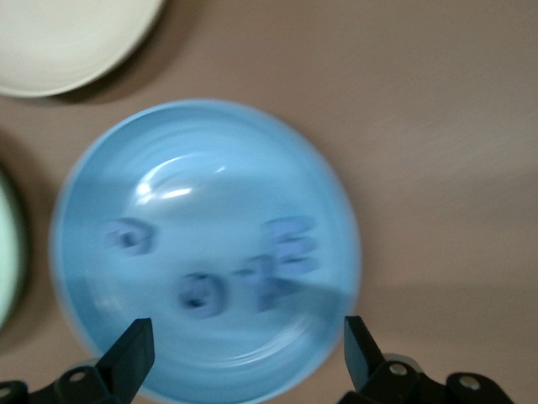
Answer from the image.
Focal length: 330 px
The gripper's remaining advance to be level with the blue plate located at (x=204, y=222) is 6.7 centimetres.
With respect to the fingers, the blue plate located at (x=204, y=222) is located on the left.
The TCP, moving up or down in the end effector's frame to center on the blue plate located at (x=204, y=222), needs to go 3.9 centimetres up.
